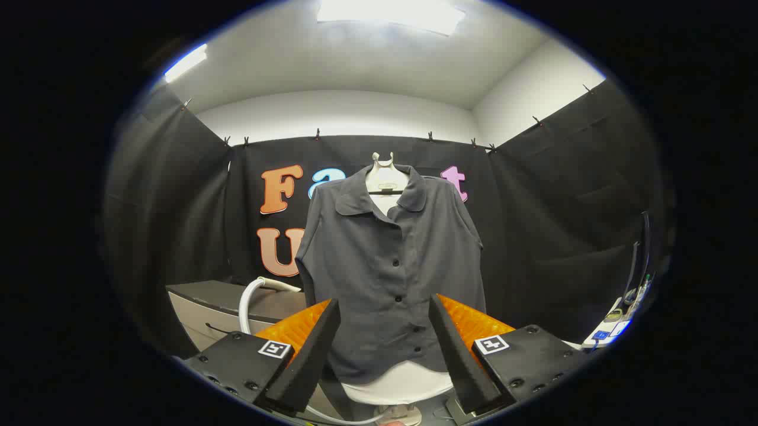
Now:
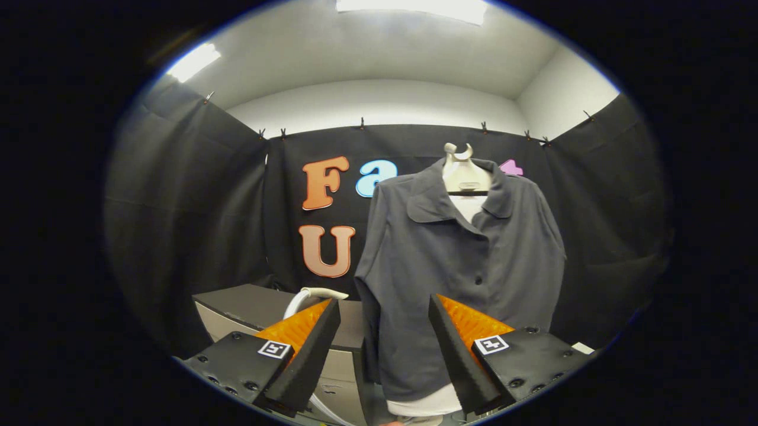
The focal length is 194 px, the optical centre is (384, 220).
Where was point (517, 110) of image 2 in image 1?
[471, 120]
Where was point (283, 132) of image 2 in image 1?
[246, 140]
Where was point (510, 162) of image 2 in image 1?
[452, 168]
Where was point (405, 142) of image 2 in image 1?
[355, 152]
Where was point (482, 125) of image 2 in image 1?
[428, 135]
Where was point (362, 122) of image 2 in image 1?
[318, 132]
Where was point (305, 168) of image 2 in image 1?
[264, 175]
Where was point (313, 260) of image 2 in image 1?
[270, 260]
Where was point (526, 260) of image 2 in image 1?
[441, 246]
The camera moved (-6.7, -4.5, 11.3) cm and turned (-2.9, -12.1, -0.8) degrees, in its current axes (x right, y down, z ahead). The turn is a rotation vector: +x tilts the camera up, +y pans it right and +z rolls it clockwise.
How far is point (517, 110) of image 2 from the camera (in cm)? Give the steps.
In image 1: (471, 120)
Lens distortion: too large to triangulate
Estimated depth ≈ 168.7 cm
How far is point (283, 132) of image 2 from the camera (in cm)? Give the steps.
In image 1: (246, 140)
Lens distortion: too large to triangulate
Estimated depth ≈ 117.6 cm
